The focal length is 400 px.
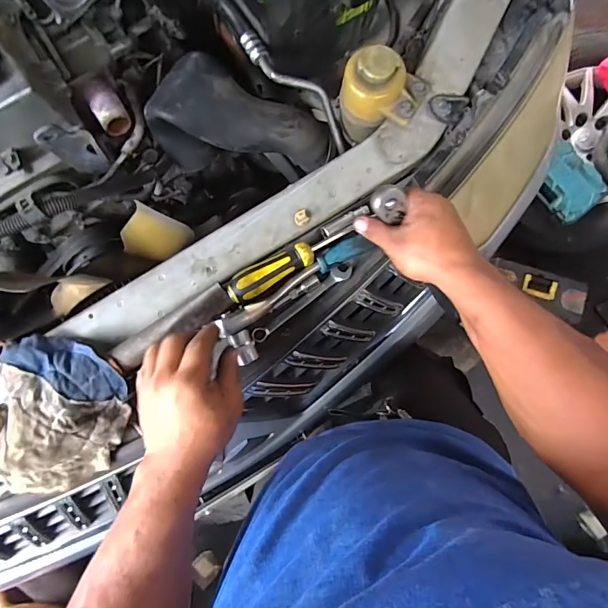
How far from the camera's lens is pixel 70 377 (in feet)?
1.389

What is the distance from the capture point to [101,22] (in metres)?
0.594

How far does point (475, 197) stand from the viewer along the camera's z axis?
551 millimetres

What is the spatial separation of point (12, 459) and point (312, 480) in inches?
12.75

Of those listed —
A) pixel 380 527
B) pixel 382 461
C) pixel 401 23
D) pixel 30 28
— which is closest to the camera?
pixel 380 527

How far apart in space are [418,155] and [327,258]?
170 millimetres

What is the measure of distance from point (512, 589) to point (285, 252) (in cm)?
35.8

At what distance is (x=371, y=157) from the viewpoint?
47.6 centimetres

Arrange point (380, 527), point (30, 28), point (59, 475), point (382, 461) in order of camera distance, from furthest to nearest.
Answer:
point (30, 28) → point (59, 475) → point (382, 461) → point (380, 527)

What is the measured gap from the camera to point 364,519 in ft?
0.902

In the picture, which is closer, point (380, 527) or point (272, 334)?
point (380, 527)

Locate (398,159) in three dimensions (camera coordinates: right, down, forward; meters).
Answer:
(0.115, -0.174, 0.481)

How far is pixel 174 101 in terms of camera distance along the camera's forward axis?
490 millimetres

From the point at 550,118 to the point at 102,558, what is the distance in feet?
2.524

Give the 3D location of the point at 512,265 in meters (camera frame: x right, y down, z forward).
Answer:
(0.769, -0.143, 1.469)

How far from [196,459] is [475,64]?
54.2 cm

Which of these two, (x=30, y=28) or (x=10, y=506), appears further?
(x=30, y=28)

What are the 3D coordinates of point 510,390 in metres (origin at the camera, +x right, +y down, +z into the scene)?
(0.188, 0.079, 0.362)

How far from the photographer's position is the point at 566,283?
4.718 feet

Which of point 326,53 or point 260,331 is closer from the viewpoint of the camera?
point 260,331

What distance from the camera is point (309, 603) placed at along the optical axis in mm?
230

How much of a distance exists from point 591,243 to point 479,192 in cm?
119.5

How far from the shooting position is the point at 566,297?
4.750 feet
